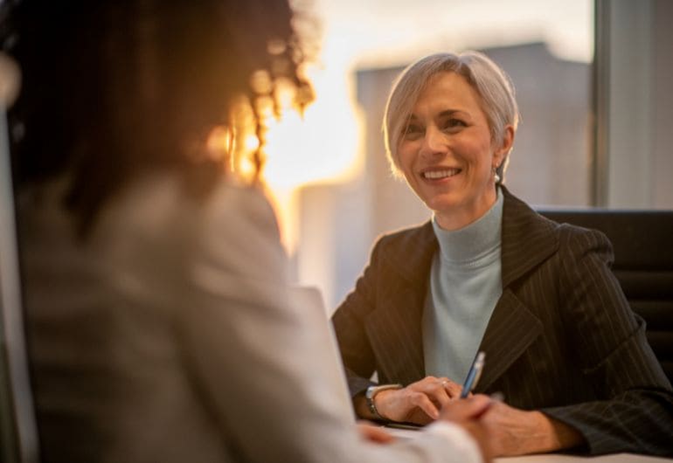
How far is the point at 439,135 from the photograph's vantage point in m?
1.60

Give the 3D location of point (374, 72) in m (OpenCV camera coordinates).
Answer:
(0.17, -0.70, 3.38)

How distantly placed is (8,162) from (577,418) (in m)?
0.93

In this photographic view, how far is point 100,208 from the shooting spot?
717 mm

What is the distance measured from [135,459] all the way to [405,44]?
2619 millimetres

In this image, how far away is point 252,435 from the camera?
2.33ft

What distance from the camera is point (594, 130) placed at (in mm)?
3061

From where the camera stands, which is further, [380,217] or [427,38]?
[380,217]

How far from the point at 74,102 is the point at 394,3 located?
2544 millimetres

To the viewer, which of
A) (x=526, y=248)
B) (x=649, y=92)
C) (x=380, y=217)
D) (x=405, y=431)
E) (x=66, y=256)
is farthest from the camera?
(x=380, y=217)

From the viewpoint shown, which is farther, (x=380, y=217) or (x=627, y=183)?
(x=380, y=217)

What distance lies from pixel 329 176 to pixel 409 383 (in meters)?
2.26

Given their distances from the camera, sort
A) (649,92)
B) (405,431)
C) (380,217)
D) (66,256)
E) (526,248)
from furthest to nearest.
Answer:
(380,217), (649,92), (526,248), (405,431), (66,256)

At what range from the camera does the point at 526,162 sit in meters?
3.28

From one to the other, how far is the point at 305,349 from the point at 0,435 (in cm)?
37

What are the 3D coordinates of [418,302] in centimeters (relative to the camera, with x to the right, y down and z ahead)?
(17, 15, 163)

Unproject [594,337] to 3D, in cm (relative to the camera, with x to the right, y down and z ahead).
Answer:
(46, 19, 138)

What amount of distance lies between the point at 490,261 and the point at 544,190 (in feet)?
6.10

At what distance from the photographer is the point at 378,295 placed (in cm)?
170

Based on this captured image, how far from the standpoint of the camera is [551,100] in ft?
10.8

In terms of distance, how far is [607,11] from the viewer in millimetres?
2971

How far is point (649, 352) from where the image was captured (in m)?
1.34
